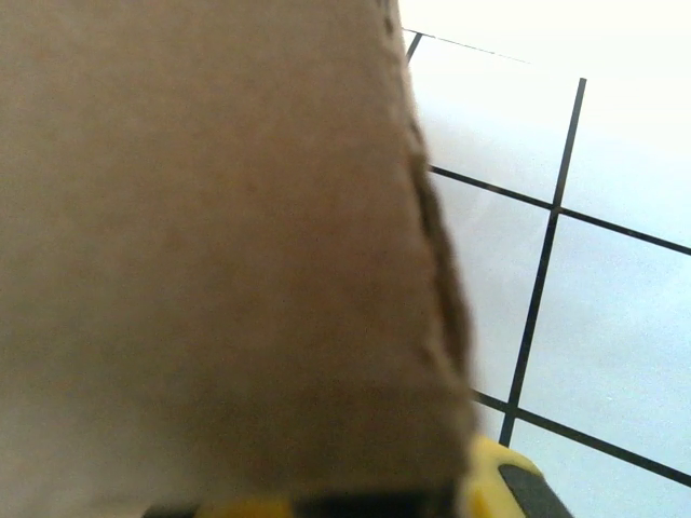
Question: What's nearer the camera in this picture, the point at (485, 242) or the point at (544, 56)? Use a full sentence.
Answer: Of the point at (485, 242) and the point at (544, 56), the shallower in depth is the point at (485, 242).

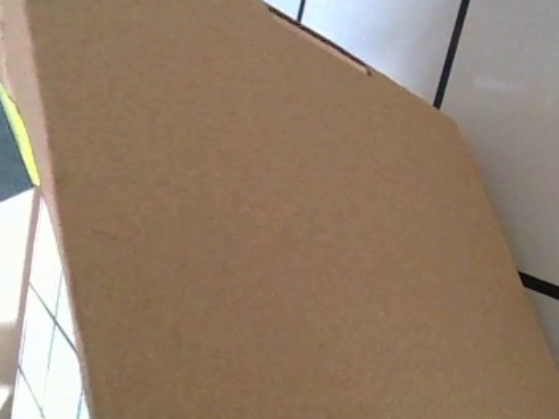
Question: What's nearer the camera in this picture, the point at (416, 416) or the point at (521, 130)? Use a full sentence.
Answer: Of the point at (416, 416) and the point at (521, 130), the shallower in depth is the point at (416, 416).

